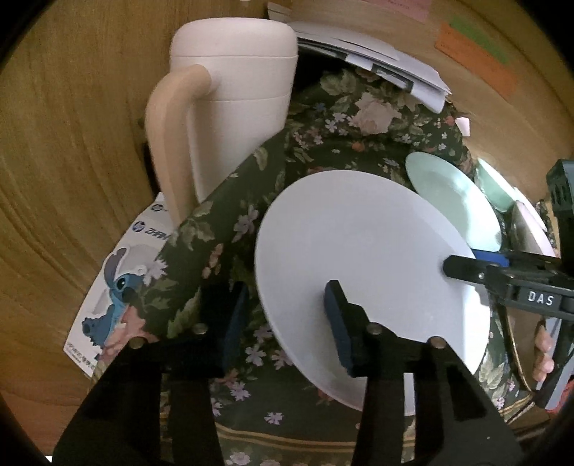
So how far away from us is the surface at (211, 176) in this picture? Answer: 5.4 inches
distance from the surface at (165, 162) to the surface at (113, 134)? Answer: 2.0 inches
Not the pixel distance, the real one: how far is the surface at (164, 135) from the surface at (384, 143)? Answer: 10.8 inches
what is distance of the surface at (165, 162) to the camera Answer: 3.3 inches
Tell me how far it is between the surface at (211, 176) and the surface at (160, 162). Answer: 2.2 inches
